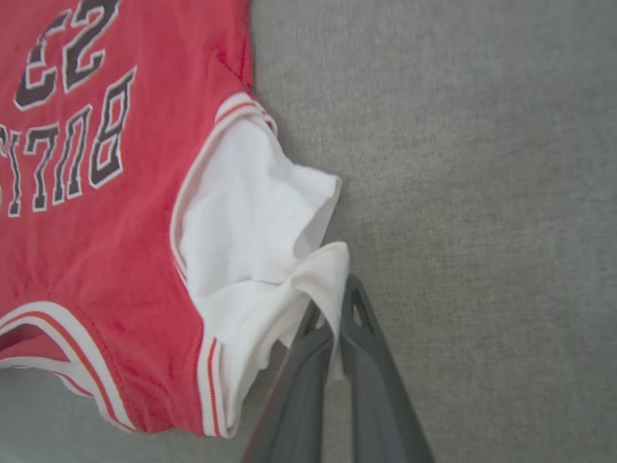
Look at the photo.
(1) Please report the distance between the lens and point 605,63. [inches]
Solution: 4 in
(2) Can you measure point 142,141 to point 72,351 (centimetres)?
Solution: 12 cm
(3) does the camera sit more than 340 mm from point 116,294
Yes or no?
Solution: no
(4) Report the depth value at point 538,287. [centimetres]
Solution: 11 cm
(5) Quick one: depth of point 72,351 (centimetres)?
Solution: 17 cm
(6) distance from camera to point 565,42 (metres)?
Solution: 0.11 m
